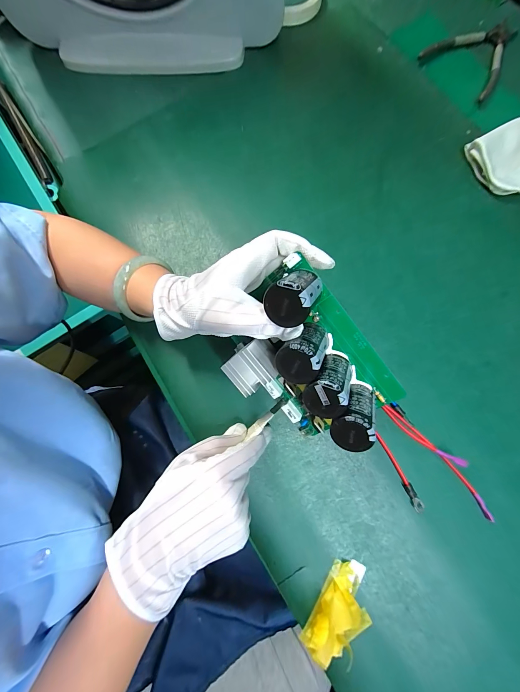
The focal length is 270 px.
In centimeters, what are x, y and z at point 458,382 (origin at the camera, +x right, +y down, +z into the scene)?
(22.2, 4.0, 30.2)

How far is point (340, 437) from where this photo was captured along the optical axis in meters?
0.221

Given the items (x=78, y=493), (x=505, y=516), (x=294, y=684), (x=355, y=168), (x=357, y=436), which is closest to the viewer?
(x=357, y=436)

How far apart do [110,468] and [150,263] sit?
0.714ft

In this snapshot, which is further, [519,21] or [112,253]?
[519,21]

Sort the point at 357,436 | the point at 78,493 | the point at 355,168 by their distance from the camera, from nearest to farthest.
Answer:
the point at 357,436, the point at 78,493, the point at 355,168

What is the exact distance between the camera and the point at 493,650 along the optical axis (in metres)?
0.260

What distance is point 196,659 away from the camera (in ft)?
1.134

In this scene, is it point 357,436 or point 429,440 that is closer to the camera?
point 357,436

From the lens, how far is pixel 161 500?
21.2cm

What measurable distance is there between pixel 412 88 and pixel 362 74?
7.2 centimetres

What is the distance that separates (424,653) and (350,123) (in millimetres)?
597

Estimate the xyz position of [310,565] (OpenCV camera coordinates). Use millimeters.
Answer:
(51, 217, 275)

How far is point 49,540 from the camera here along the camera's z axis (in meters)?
0.226

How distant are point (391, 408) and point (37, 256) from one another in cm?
38.6

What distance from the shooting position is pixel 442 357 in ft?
1.007

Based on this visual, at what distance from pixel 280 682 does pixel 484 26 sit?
38.00 inches

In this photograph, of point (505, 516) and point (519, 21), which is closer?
point (505, 516)

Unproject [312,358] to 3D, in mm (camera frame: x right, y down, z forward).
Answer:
(40, 9, 203)

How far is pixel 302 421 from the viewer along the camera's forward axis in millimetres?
288

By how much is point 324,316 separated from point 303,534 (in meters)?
0.222

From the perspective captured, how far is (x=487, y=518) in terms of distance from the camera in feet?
0.888

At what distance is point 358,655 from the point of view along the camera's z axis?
0.844ft
